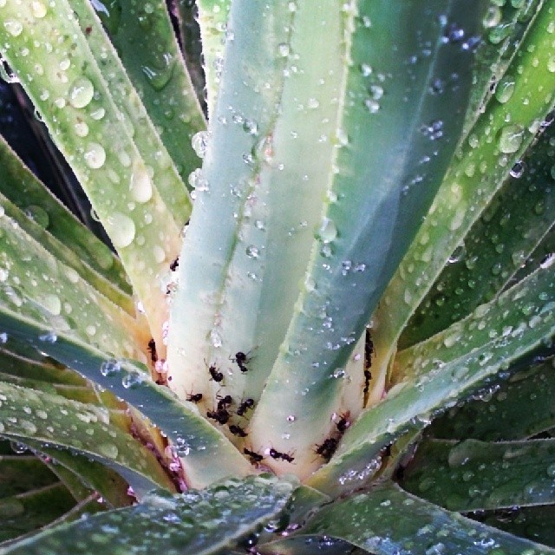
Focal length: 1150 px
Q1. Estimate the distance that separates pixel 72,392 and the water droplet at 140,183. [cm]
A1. 7.3

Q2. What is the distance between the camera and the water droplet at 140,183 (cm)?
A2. 33.7

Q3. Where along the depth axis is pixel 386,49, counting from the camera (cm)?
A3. 22.3

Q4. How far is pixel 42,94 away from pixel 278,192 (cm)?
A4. 8.5

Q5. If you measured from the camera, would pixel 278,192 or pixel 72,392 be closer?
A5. pixel 278,192

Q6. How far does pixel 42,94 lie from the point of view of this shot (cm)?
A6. 32.6

